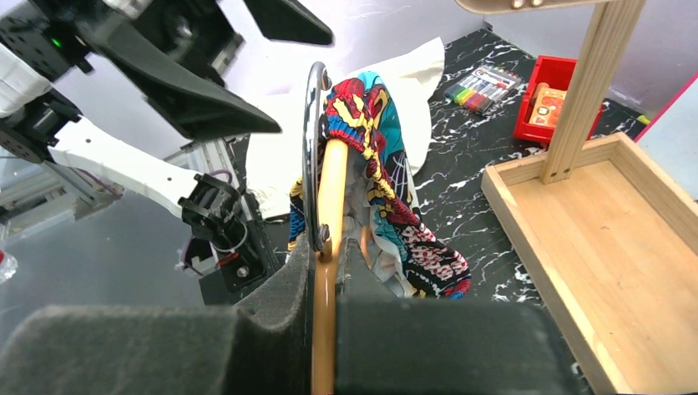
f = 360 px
(1) what depth is the spot at (405, 93) at
No need to be exact.
Solution: 740 millimetres
(2) Estimate depth: the spot at (31, 323). No need to be exact.
Solution: 32 millimetres
(3) Is the spot at (660, 338) more in the foreground than the spot at (96, 70)?
Solution: yes
(4) What is the distance between the spot at (660, 338) and the spot at (240, 262), measured point to point? No need to be exact.
Solution: 607 millimetres
(5) If I'm looking through this camera, how far away is the spot at (92, 186)? No need to be exact.
Solution: 767 millimetres
(6) When you look at this photo, can you tell me which of the two, the spot at (240, 262) or the spot at (155, 183), is positioned farther away from the camera that took it?
Solution: the spot at (240, 262)
(7) Between the spot at (96, 70) and the spot at (405, 93), what's the distance? No need to be exact.
Solution: 586 millimetres
